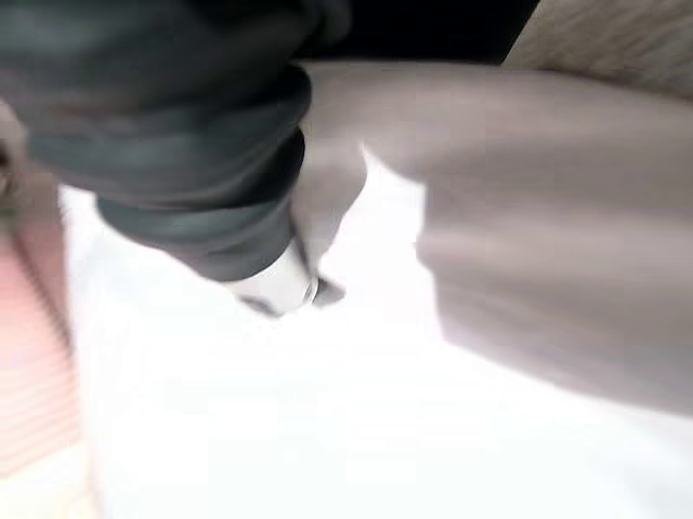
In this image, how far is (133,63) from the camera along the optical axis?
87mm

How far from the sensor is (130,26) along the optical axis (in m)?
0.081

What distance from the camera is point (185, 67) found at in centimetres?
9.1

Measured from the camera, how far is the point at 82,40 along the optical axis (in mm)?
81

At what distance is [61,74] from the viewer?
0.086 meters

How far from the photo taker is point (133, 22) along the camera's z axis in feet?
0.264

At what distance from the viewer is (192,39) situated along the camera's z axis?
3.44 inches
